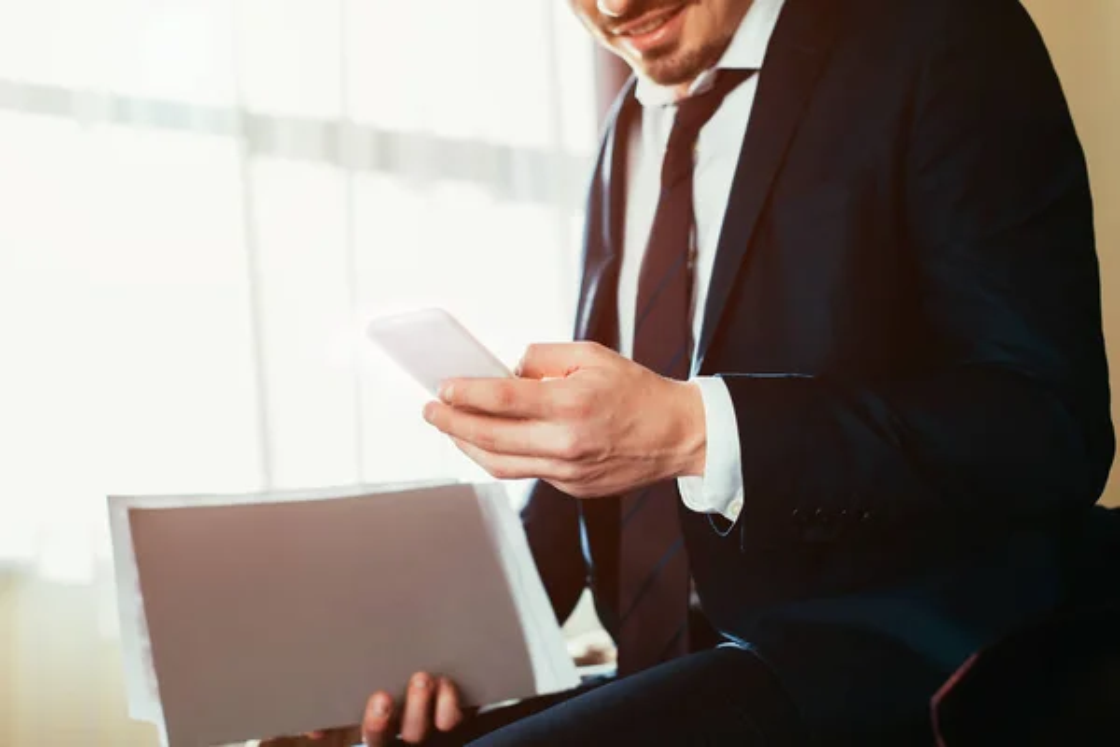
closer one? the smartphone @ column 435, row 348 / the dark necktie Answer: the smartphone
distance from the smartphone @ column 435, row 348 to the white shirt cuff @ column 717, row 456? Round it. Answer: 18 cm
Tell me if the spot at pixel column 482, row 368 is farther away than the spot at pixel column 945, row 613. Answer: nope
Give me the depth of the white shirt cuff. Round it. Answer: 90 cm
